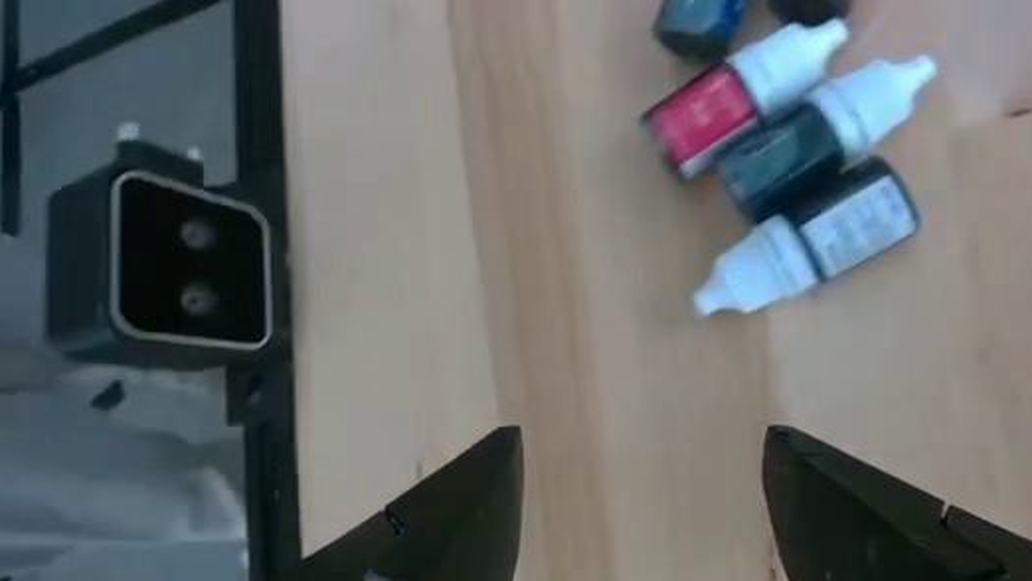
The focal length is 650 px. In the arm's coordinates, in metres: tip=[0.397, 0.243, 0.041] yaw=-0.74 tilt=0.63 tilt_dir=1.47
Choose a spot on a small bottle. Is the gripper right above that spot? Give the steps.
Small bottle: pixel (754, 85)
Where the gripper would land: (716, 454)
Offset right in the picture ~ 0.014 m
Offset up in the picture ~ 0.080 m
Picture right, in the arm's axes = (cos(yaw), sin(yaw)) = (cos(-0.74), sin(-0.74)) = (0.738, -0.674)
Picture up, in the arm's axes = (-sin(yaw), cos(yaw)) = (0.674, 0.738)
Move = offset right * picture right + offset up * picture up = 0.014 * (0.738, -0.674) + 0.080 * (0.674, 0.738) = (0.064, 0.050) m
New position = tip + move = (0.397, 0.243) + (0.064, 0.050) = (0.461, 0.293) m
Length of the move = sqrt(0.064**2 + 0.050**2) = 0.081 m
Lined up (within 0.02 m)? 0.081 >= 0.02, so no
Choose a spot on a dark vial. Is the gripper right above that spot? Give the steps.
Dark vial: pixel (692, 32)
Where the gripper would land: (716, 454)
Offset right in the picture ~ 0.000 m
Offset up in the picture ~ 0.096 m
Picture right, in the arm's axes = (cos(yaw), sin(yaw)) = (cos(-0.74), sin(-0.74)) = (0.738, -0.674)
Picture up, in the arm's axes = (-sin(yaw), cos(yaw)) = (0.674, 0.738)
Move = offset right * picture right + offset up * picture up = 0.000 * (0.738, -0.674) + 0.096 * (0.674, 0.738) = (0.065, 0.071) m
New position = tip + move = (0.397, 0.243) + (0.065, 0.071) = (0.462, 0.314) m
Length of the move = sqrt(0.065**2 + 0.071**2) = 0.096 m
Lined up (within 0.02 m)? 0.096 >= 0.02, so no
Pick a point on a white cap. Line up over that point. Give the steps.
White cap: pixel (864, 101)
Where the gripper would land: (716, 454)
Offset right in the picture ~ 0.036 m
Offset up in the picture ~ 0.073 m
Picture right, in the arm's axes = (cos(yaw), sin(yaw)) = (cos(-0.74), sin(-0.74)) = (0.738, -0.674)
Picture up, in the arm's axes = (-sin(yaw), cos(yaw)) = (0.674, 0.738)
Move = offset right * picture right + offset up * picture up = 0.036 * (0.738, -0.674) + 0.073 * (0.674, 0.738) = (0.076, 0.030) m
New position = tip + move = (0.397, 0.243) + (0.076, 0.030) = (0.473, 0.273) m
Length of the move = sqrt(0.076**2 + 0.030**2) = 0.082 m
Lined up to begin with (within 0.02 m)? 0.082 >= 0.02, so no
